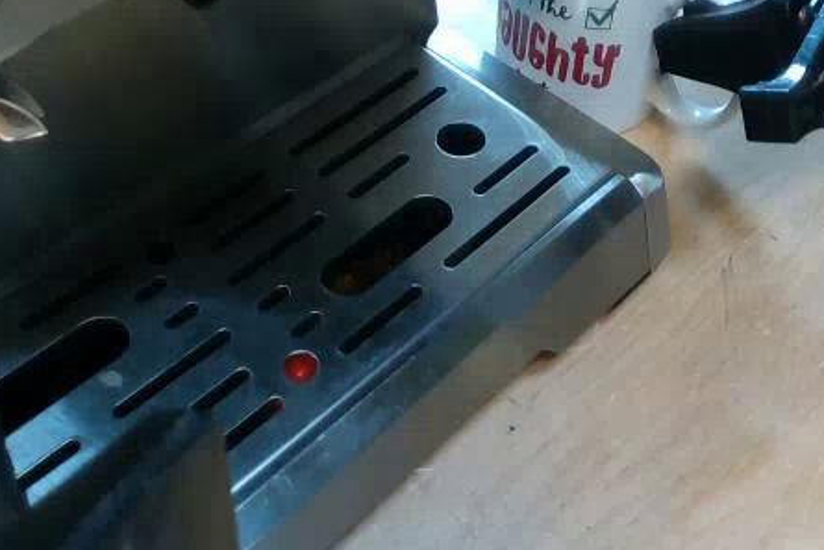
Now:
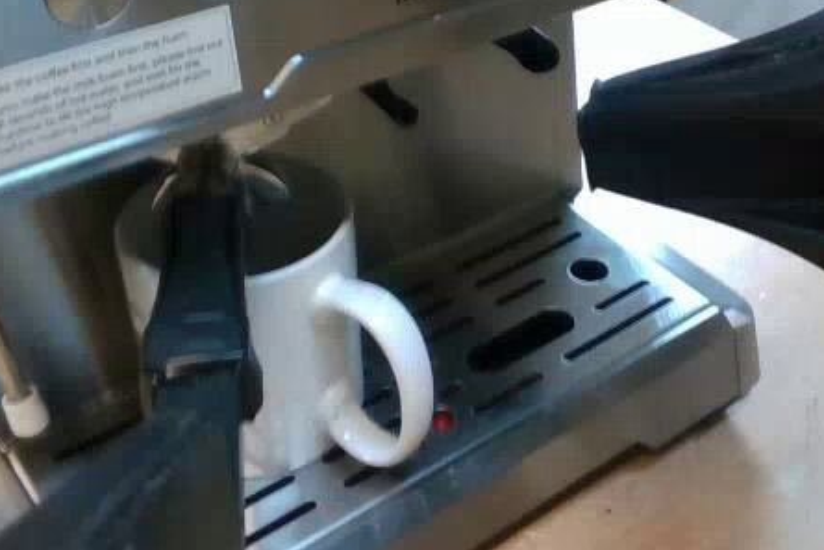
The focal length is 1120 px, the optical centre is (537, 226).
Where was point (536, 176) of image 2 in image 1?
[380, 21]
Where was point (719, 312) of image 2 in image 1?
[624, 180]
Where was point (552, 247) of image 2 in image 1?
[411, 110]
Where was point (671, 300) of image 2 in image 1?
[566, 172]
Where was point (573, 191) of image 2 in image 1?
[426, 31]
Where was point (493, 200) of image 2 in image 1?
[329, 56]
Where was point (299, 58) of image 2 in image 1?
out of view
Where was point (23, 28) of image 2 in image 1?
out of view
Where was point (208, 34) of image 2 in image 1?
out of view
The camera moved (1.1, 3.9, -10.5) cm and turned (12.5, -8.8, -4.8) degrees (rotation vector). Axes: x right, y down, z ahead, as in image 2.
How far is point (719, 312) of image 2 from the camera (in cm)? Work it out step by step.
Match in image 1: (624, 180)
Lens distortion: small
With the camera's turn undone = (624, 180) rotated by (-12.5, 8.8, 4.8) degrees = (797, 444)
Parallax in y = 444 − 312 = 132 px
Pixels from centre = 444 − 226 = 218 px
Depth = (focal length × move down − pixels from centre × move ahead) / parallax = (1120 × 3.9 − 218 × (-10.5)) / 132 = (4368 − (-2289)) / 132 = 6657 / 132 = 50.4 cm
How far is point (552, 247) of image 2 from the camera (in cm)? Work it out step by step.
Match in image 1: (411, 110)
Lens distortion: small
With the camera's turn undone = (411, 110) rotated by (-12.5, 8.8, 4.8) degrees = (584, 353)
Parallax in y = 353 − 247 = 106 px
Pixels from centre = 353 − 226 = 127 px
Depth = (focal length × move down − pixels from centre × move ahead) / parallax = (1120 × 3.9 − 127 × (-10.5)) / 106 = (4368 − (-1333.5)) / 106 = 5701.5 / 106 = 53.8 cm
